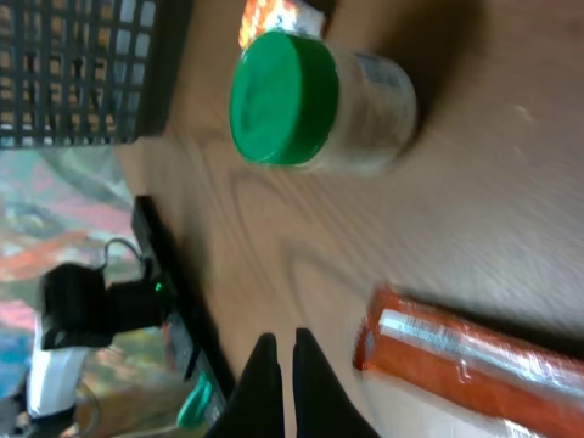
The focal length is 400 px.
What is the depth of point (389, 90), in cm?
19.9
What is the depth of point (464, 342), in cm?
19.6
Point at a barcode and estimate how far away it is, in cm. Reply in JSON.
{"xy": [378, 74], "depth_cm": 19.7}
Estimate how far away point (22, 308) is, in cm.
111.9
